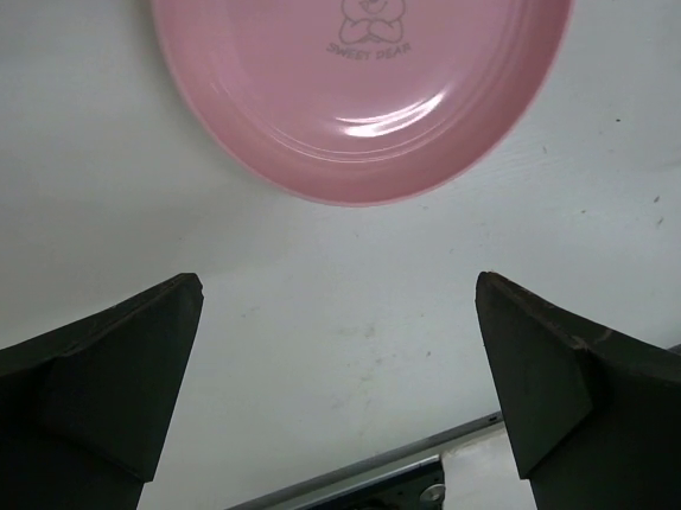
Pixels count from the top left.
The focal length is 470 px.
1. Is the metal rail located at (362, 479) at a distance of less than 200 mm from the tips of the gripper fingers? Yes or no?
no
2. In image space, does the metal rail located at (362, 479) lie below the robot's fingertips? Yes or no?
yes
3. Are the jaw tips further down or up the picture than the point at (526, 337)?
up
